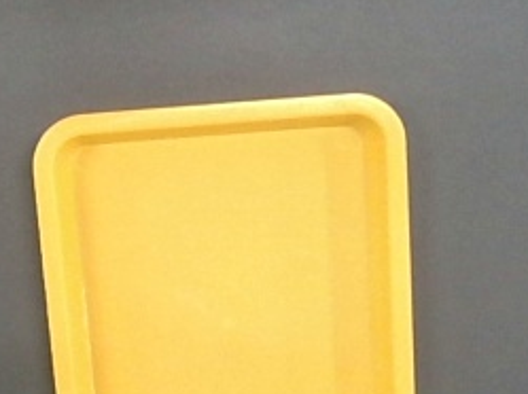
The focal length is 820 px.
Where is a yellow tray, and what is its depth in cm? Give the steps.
Pixel: (227, 240)
Edges: (51, 336), (410, 309)
Size in pixels = sqrt((410 - 51)^2 + (336 - 309)^2) = 360 px
Actual size: about 26.5 cm
Distance from the camera = focal length * actual size / size in pixels = 820 * 26.5 / 360 = 60.4 cm
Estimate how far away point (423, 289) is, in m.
0.63
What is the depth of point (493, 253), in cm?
62.3
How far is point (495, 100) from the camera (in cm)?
60.7
